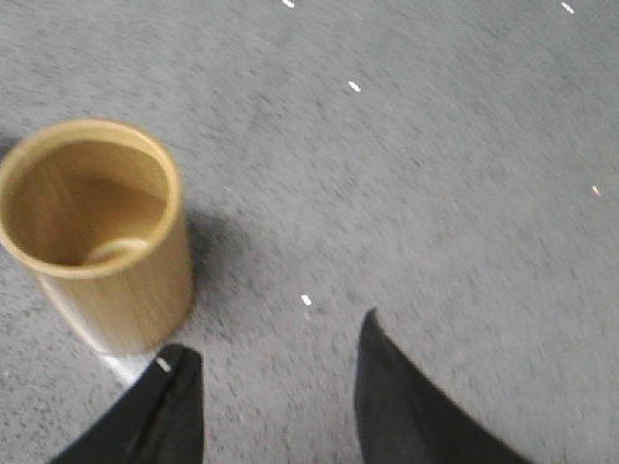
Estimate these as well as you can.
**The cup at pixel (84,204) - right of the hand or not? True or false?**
false

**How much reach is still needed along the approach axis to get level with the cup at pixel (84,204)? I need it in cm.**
roughly 22.1 centimeters

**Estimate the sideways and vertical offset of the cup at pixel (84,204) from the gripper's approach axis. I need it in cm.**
10.4 centimeters to the left, 4.1 centimeters down

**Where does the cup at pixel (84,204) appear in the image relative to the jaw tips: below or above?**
above

